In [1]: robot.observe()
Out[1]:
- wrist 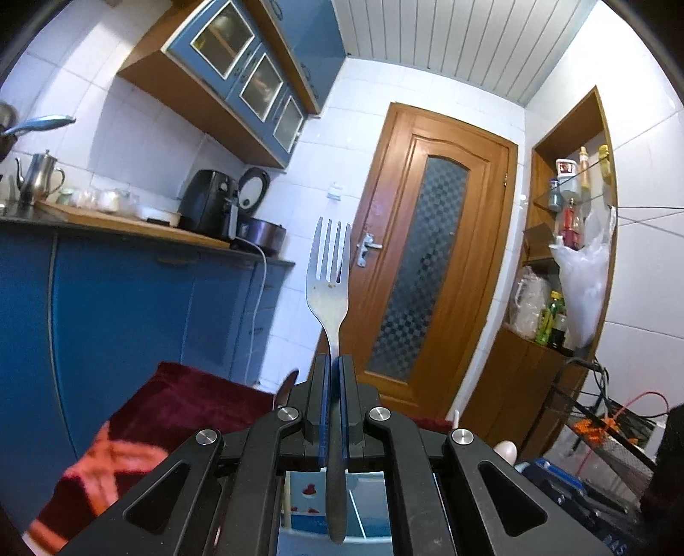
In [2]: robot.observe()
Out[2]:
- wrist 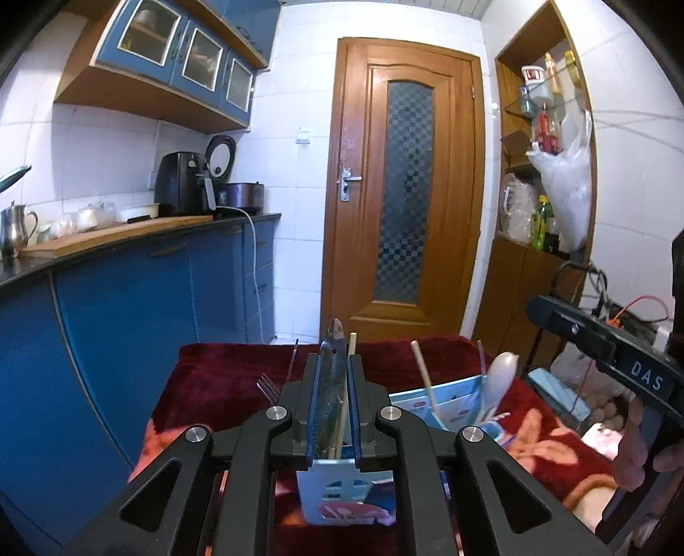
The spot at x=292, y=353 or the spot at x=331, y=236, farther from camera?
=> The spot at x=331, y=236
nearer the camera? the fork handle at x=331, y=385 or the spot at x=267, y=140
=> The fork handle at x=331, y=385
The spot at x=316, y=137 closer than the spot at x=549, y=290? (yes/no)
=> No
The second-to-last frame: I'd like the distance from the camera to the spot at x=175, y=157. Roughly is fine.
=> Roughly 37 inches
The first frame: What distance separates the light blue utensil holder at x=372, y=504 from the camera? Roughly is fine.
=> Roughly 6 inches
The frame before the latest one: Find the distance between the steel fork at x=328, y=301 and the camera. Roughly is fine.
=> Roughly 5 inches
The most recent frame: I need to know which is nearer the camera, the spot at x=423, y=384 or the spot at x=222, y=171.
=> The spot at x=423, y=384
